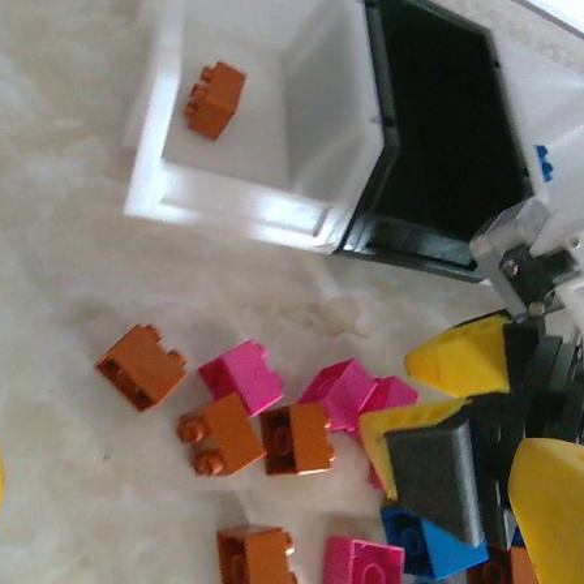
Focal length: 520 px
Relative to the blue lego near (436, 554), is the camera's pointing error a rightward one? Return JSON. Answer: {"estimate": "no"}
If the wrist rolled 180 degrees so the camera is upside down, would the orange-brown brick near (222, 434) show up to the right or left of the blue lego near (436, 554)? Return JSON. Answer: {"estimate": "right"}
Would it be false to say the pink lego near (241, 372) is to the right of the orange-brown lego near (146, 372) from the camera's view? Return JSON. Answer: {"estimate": "no"}
Which of the pink lego near (241, 372) or the orange-brown lego near (146, 372) would come nearer the other if slid leftward in the camera's view? Return JSON. Answer: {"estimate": "the pink lego"}
